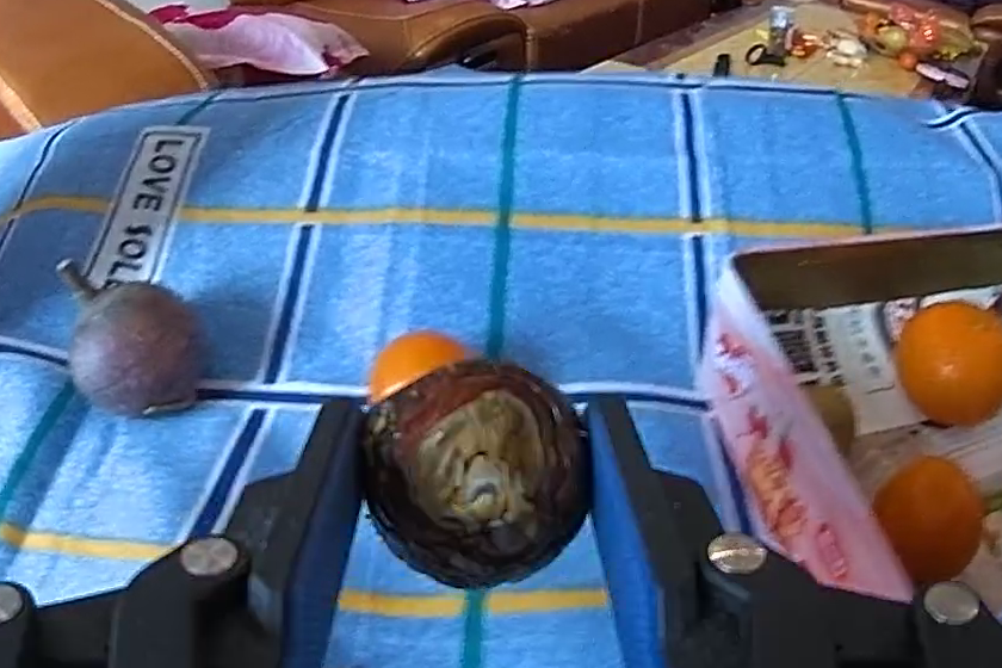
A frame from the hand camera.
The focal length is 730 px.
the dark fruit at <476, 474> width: 3 centimetres
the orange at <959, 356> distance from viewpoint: 20 centimetres
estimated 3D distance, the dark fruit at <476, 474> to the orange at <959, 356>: 18 centimetres
